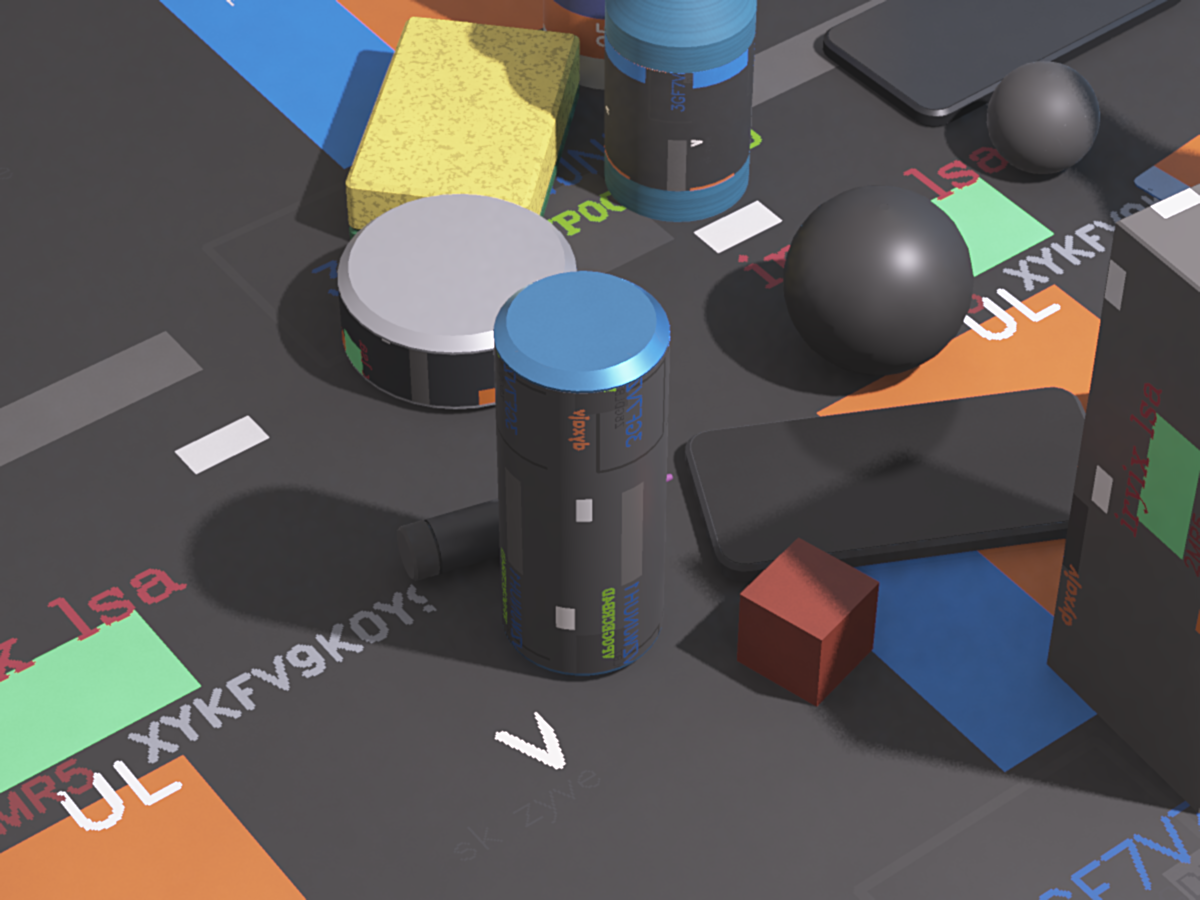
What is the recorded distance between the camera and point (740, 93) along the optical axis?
3.673ft

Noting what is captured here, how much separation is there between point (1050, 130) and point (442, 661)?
0.327 metres

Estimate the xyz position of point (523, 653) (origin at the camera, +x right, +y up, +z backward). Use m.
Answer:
(-0.025, -0.066, -0.984)

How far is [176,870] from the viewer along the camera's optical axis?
928mm

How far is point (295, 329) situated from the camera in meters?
1.104

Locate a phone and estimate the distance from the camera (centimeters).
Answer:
[890,480], 103.7 centimeters

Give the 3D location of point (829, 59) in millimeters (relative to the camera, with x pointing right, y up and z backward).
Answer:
(92, 157, -1221)

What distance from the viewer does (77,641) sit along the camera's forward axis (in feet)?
3.265

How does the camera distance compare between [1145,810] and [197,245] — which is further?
[197,245]

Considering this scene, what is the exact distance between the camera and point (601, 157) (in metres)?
1.176

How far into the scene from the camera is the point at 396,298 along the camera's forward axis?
106.4cm

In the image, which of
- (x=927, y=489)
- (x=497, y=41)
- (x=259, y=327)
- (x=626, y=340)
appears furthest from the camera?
(x=497, y=41)

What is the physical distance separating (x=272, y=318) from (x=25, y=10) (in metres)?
0.221

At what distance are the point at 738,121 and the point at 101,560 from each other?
0.291 metres

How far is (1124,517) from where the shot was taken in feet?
2.995

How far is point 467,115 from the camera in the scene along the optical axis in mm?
1147

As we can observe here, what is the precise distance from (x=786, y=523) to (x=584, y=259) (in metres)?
0.161

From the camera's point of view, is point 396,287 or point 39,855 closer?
point 39,855
